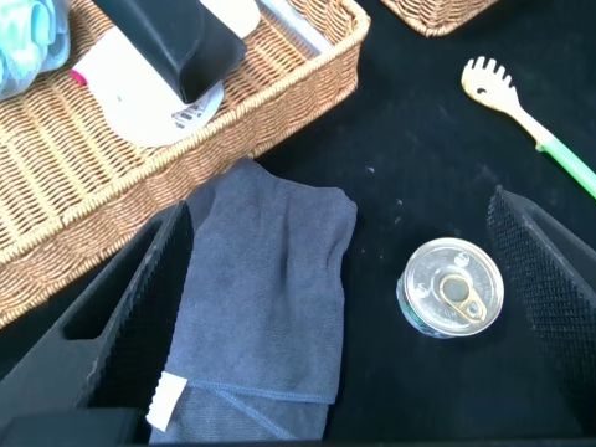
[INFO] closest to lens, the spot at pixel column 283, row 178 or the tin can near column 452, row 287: The tin can near column 452, row 287.
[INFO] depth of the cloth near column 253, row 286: 0.279 m.
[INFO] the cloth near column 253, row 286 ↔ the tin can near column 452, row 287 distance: 0.134 m.
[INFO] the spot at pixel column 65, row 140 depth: 0.346 m.
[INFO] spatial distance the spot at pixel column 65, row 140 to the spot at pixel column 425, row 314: 0.323 m.
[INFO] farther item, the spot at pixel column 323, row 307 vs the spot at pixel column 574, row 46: The spot at pixel column 574, row 46.
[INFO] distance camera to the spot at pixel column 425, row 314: 0.258 m.
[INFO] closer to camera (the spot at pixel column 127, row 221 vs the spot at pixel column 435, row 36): The spot at pixel column 127, row 221.
